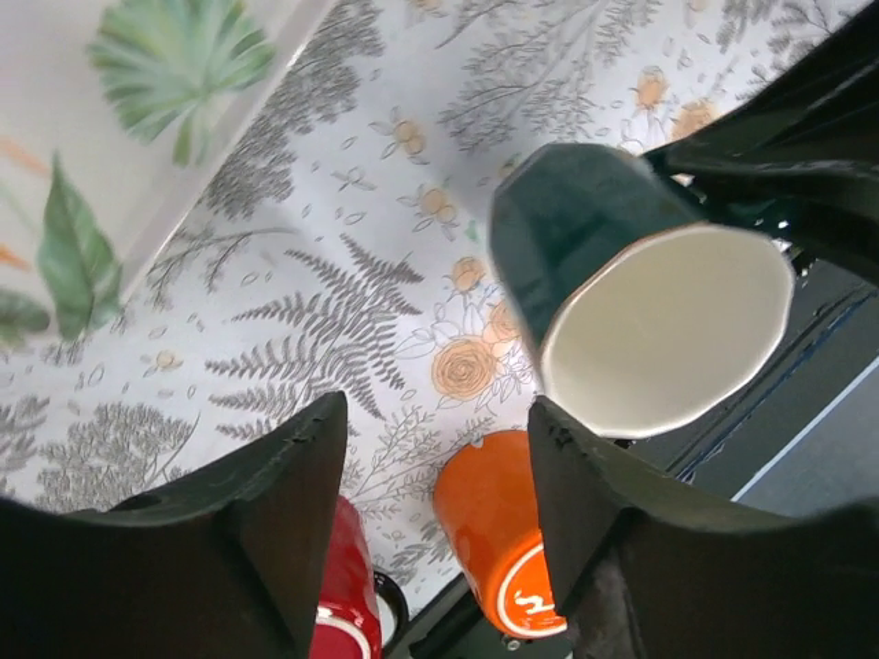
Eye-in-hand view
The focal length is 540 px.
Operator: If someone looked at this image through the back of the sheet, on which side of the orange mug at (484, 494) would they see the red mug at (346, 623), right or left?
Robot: Right
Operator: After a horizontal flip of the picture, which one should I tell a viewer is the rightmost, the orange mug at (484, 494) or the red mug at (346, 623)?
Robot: The red mug
